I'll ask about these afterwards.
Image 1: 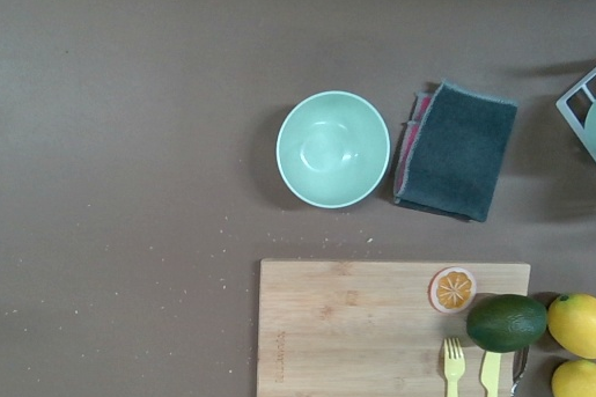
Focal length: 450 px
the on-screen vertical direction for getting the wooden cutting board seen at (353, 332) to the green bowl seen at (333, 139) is up
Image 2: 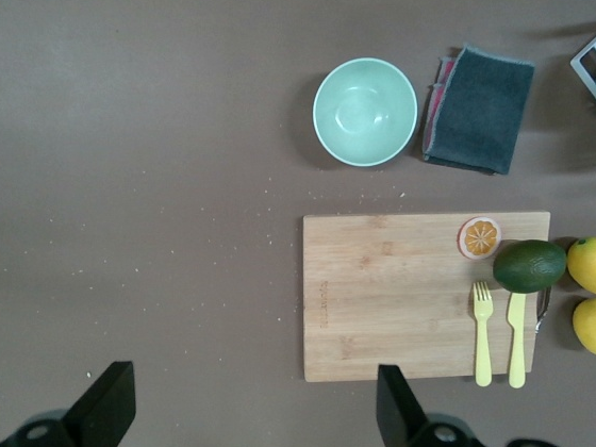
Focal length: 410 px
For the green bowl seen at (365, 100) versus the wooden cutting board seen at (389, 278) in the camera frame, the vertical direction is up.
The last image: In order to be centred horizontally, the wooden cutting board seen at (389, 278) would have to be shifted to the left.
